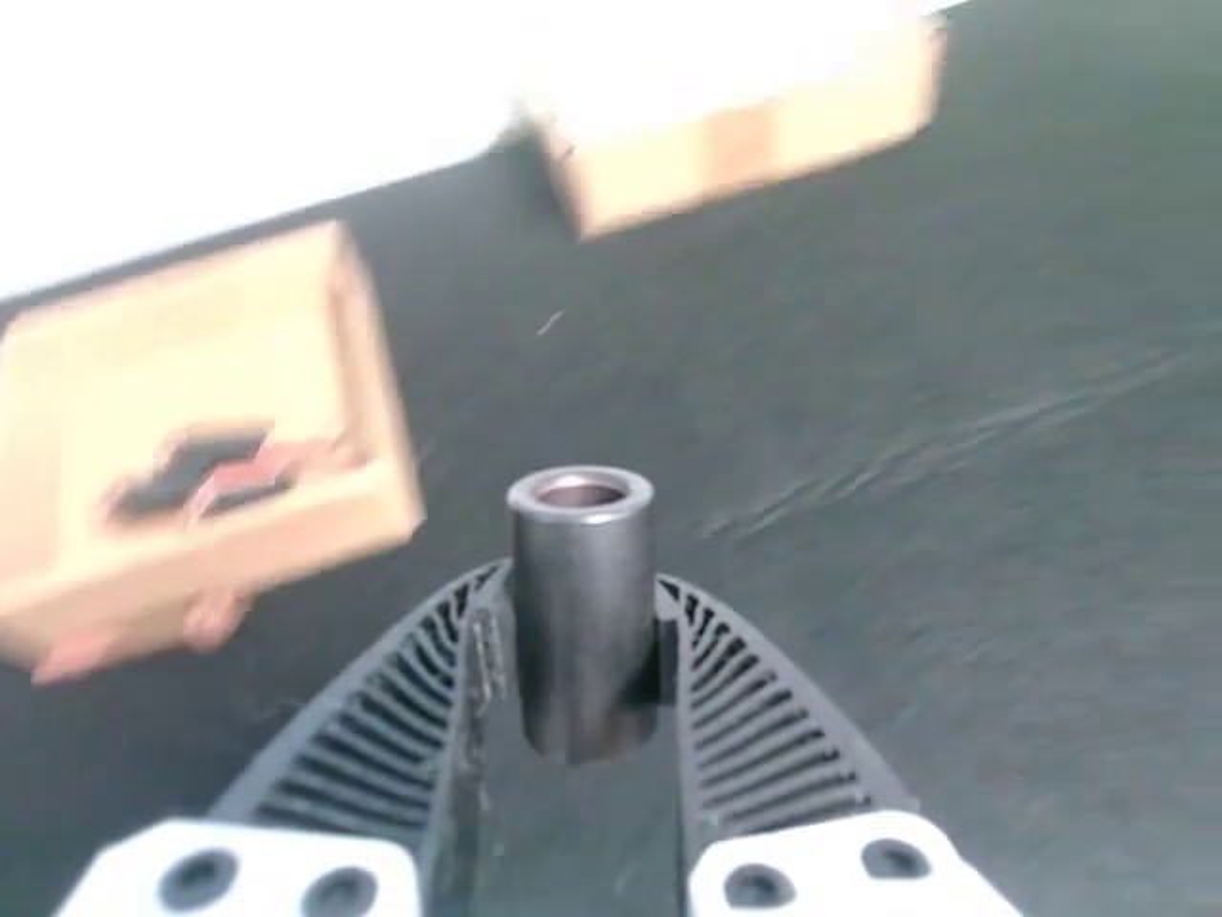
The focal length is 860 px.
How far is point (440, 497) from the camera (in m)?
0.349
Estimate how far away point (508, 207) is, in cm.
45.1
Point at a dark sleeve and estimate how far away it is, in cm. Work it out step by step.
Location: (579, 639)
Opposite edges: (579, 465), (587, 761)
Apparent span = sqrt((587 - 579)^2 + (761 - 465)^2) = 296 px
True span ≈ 4.1 cm
Distance from the camera = focal length * true span / apparent span = 860 * 4.1 / 296 = 11.9 cm
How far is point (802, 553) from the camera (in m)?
0.313
